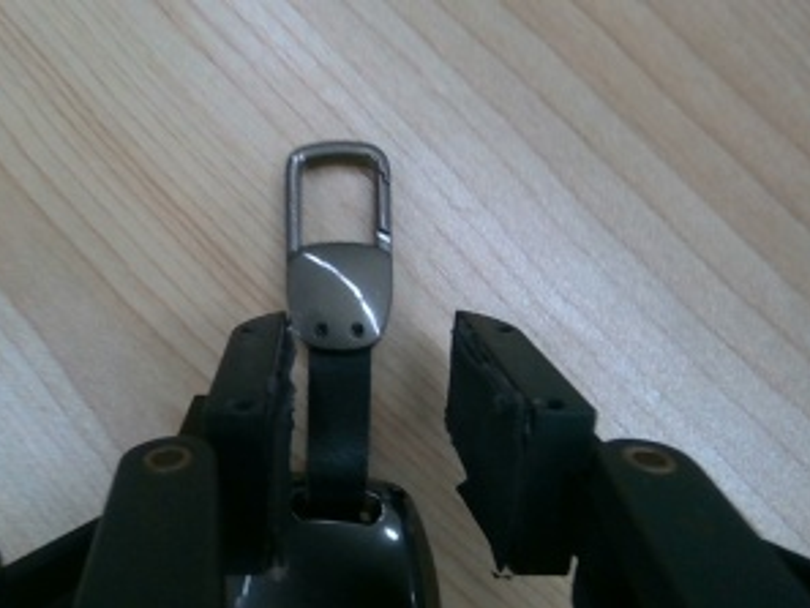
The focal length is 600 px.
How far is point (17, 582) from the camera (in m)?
0.06
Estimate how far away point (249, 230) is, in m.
0.12
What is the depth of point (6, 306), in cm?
12.6
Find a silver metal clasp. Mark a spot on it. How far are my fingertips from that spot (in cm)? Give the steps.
Where the fingertips would meet: at (367, 361), depth ≈ 11.2 cm
Silver metal clasp: at (339, 274), depth ≈ 11.4 cm
Ahead = object depth − fingertip depth = 11.4 − 11.2 = 0.2 cm
Right of the fingertips ≈ -0.5 cm
Down from the fingertips ≈ -1.7 cm
Distance = √(ahead² + right² + down²) = √(0.2² + (-0.5)² + (-1.7)²) = 1.8 cm
